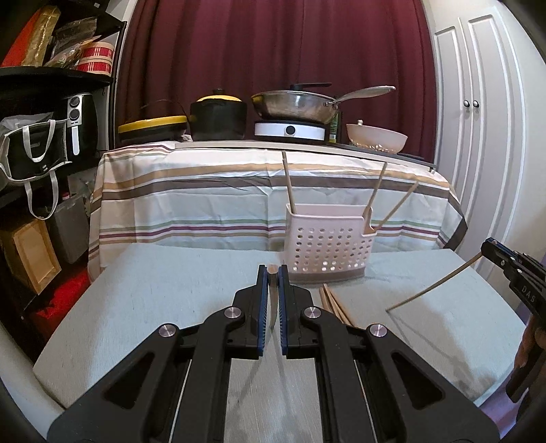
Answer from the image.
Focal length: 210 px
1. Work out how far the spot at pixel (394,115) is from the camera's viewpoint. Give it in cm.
93.1 cm.
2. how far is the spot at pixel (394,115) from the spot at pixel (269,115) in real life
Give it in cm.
78.5 cm.
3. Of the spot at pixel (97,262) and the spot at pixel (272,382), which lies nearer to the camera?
The spot at pixel (272,382).
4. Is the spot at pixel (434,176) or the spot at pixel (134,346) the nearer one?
The spot at pixel (134,346).
